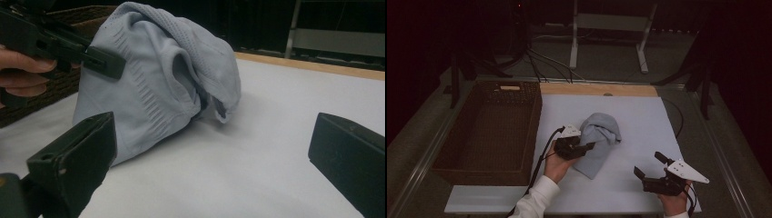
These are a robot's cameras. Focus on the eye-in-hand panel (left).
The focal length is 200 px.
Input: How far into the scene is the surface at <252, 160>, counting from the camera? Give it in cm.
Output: 22.6 centimetres
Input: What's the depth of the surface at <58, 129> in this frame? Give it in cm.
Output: 30.0 centimetres
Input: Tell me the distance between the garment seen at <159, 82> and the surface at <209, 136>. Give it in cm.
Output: 10.1 centimetres
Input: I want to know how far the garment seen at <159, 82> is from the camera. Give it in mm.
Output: 213 millimetres
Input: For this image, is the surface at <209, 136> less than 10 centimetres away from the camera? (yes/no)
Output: no
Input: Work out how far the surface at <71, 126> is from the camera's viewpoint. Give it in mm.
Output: 307 millimetres
